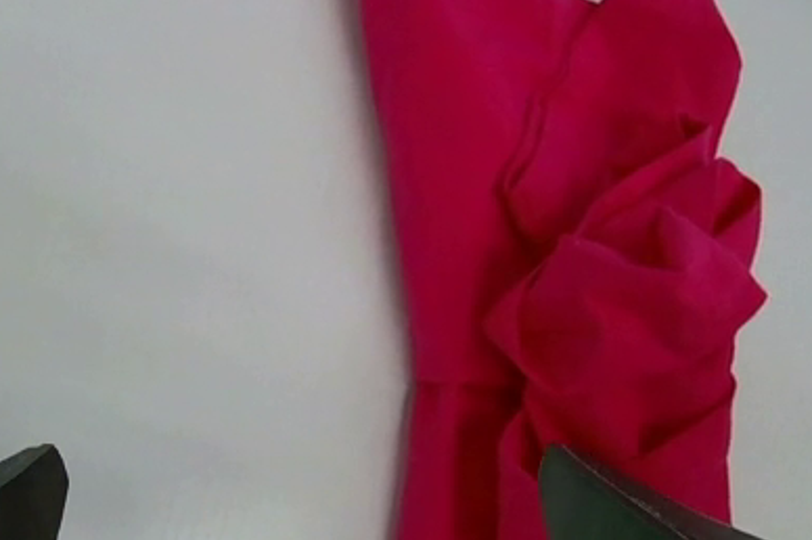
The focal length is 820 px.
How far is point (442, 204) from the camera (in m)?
0.305
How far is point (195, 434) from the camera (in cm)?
26.9
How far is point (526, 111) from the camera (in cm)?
31.6
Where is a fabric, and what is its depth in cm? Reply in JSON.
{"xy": [580, 229], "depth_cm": 30.2}
